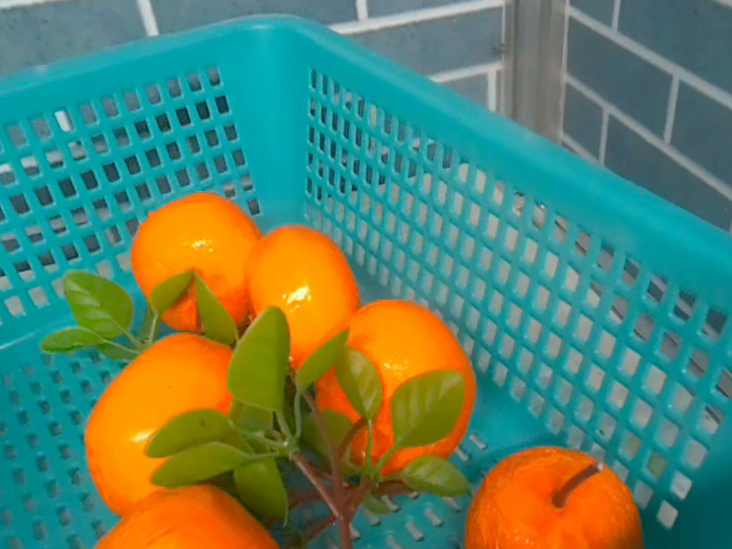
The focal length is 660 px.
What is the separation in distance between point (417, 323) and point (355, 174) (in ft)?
0.332

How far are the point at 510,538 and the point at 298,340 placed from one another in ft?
0.381

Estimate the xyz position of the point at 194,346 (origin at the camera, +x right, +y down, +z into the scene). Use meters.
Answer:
(-0.062, 0.026, 0.257)

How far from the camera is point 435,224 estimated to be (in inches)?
11.54

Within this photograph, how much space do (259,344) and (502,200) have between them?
0.106 m

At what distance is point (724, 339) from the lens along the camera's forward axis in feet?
0.624

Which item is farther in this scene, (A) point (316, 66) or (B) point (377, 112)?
(A) point (316, 66)

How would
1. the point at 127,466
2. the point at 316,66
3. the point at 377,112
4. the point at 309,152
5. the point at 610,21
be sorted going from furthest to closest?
the point at 610,21, the point at 309,152, the point at 316,66, the point at 377,112, the point at 127,466

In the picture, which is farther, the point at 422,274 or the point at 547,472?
the point at 422,274

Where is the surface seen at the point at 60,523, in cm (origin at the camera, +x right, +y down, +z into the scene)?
(-11.5, 9.0, 26.4)

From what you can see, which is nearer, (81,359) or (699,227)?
(699,227)

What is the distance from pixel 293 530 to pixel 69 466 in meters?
0.108

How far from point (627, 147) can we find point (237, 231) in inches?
9.95

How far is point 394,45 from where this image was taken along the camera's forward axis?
0.433 m

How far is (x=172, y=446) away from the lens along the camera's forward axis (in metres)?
0.228

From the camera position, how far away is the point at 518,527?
19.4cm

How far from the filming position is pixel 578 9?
16.89 inches

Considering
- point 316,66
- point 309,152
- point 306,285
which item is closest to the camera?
point 306,285

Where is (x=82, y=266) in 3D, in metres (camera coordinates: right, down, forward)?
(-0.140, -0.003, 0.352)

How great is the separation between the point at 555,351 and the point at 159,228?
0.185 meters

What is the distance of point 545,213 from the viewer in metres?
0.241

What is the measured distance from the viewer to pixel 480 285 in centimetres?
28.2

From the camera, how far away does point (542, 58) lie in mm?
459
